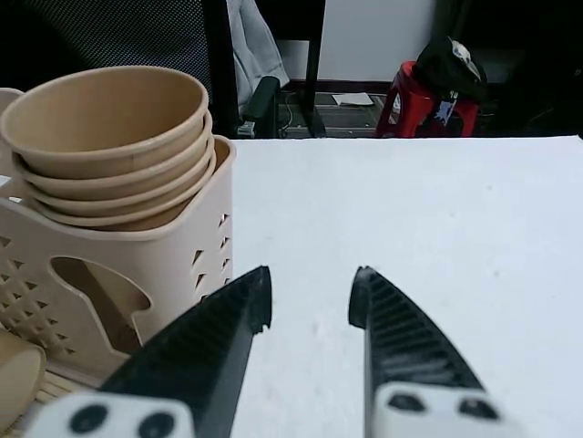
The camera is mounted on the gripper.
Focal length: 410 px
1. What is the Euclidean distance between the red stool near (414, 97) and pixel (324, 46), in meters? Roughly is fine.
Roughly 0.77 m.
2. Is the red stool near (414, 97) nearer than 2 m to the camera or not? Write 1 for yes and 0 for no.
1
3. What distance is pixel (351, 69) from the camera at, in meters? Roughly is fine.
Roughly 2.06 m.
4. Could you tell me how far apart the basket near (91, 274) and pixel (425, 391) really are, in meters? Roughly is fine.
Roughly 0.15 m.
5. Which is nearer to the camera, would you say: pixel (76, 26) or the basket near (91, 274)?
The basket near (91, 274).
